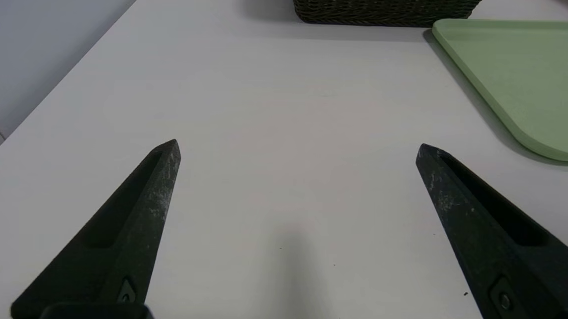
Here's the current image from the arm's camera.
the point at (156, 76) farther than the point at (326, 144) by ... 6.6 cm.
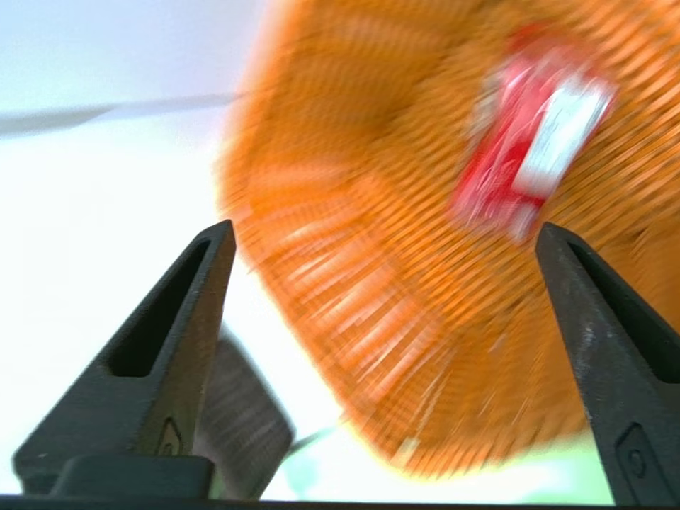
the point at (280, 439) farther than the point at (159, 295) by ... 37.8 cm.
